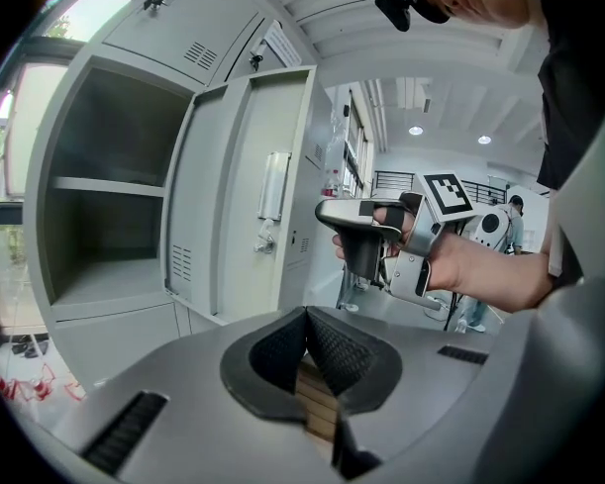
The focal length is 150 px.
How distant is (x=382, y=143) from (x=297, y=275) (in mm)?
6831

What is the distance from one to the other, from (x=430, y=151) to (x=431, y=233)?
22.552 ft

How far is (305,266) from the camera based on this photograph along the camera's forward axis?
29.64 inches

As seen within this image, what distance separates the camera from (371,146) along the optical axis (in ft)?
15.990

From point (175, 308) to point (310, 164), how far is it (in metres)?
0.675

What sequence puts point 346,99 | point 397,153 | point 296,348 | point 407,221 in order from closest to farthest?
point 296,348 < point 407,221 < point 346,99 < point 397,153

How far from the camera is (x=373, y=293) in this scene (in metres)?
1.983

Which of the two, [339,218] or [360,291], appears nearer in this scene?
[339,218]

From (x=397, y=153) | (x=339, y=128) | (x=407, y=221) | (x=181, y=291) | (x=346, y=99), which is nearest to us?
(x=407, y=221)

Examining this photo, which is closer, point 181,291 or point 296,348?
point 296,348

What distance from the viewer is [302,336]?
0.319 ft

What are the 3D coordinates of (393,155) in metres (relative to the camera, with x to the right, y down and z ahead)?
(3.684, -3.440, 4.957)

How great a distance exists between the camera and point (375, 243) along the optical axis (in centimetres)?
18.4

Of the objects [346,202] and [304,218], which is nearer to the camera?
[346,202]

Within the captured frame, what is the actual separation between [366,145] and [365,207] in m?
6.567

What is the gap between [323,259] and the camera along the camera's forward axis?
0.827m

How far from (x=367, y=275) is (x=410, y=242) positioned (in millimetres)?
79

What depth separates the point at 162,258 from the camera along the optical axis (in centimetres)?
22.9

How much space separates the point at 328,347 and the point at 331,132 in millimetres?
1147

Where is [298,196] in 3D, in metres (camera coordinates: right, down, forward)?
(-0.016, -0.181, 0.577)

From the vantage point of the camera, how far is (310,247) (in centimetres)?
75.2

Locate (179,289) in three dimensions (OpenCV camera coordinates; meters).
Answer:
(-0.266, 0.106, 0.265)

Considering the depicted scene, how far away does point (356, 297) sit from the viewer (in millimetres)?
1829
